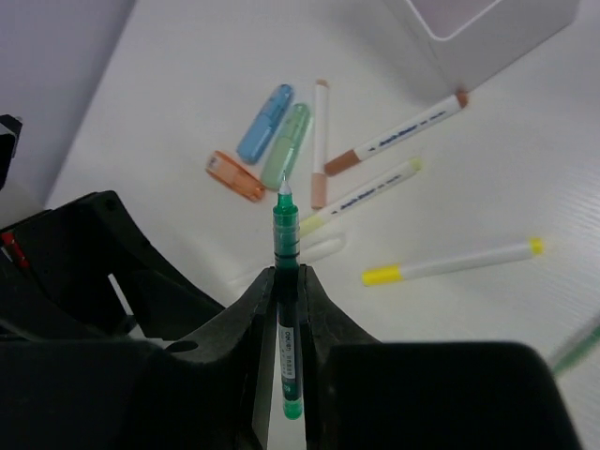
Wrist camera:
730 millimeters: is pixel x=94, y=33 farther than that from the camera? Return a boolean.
false
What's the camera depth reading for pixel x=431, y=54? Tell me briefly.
263 millimeters from the camera.
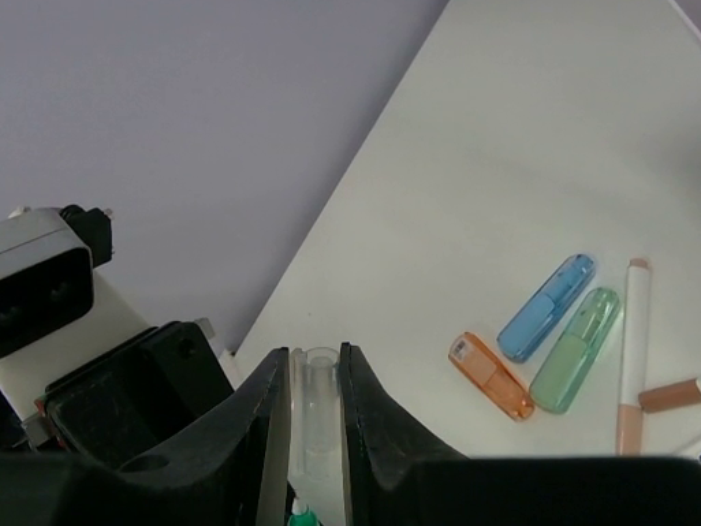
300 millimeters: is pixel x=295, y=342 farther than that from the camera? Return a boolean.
true
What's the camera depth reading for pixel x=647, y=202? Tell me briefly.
358 millimeters from the camera.
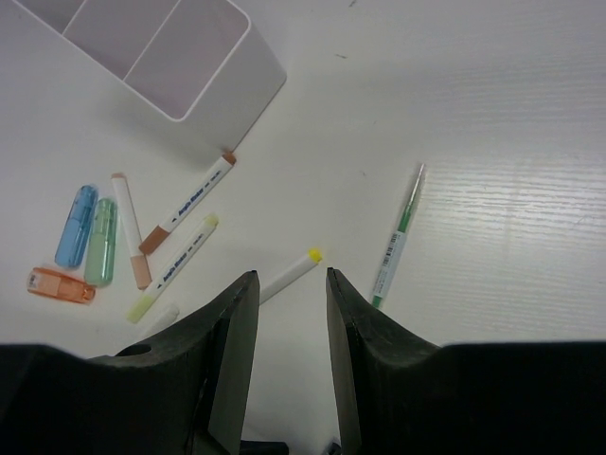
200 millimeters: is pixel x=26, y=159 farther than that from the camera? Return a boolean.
true
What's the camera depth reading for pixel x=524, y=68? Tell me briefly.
264 millimeters from the camera.
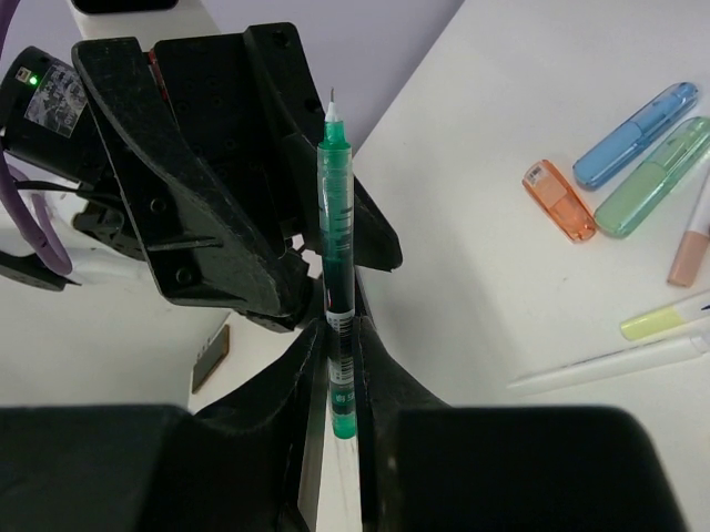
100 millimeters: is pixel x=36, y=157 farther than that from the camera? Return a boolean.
true
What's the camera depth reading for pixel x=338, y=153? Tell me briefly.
113 millimeters from the camera.
